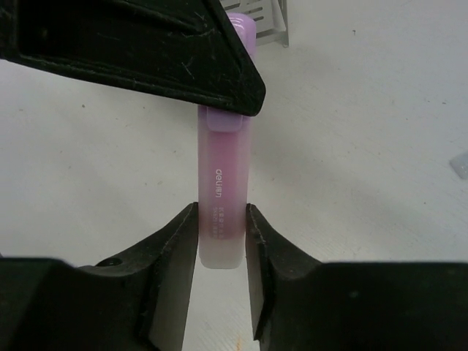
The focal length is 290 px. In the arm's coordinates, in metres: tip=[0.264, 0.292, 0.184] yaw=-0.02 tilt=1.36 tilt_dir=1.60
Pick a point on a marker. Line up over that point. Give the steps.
Marker: pixel (223, 131)
Going straight down, the gripper lands at: (222, 211)
Gap right in the image ~ 0.009 m
Gap up in the image ~ 0.025 m
Image right, in the arm's axes = (cos(yaw), sin(yaw)) = (cos(-0.02), sin(-0.02)) = (1.000, -0.020)
Image up, in the arm's axes = (-sin(yaw), cos(yaw)) = (0.020, 1.000)
Move = gap right * image right + gap up * image up = 0.009 * (1.000, -0.020) + 0.025 * (0.020, 1.000) = (0.009, 0.025) m
Target = tip + move = (0.264, 0.292) + (0.009, 0.025) = (0.273, 0.317) m
Distance to move = sqrt(0.009**2 + 0.025**2) = 0.027 m
Lined up already (within 0.02 m)? 0.027 >= 0.02, so no
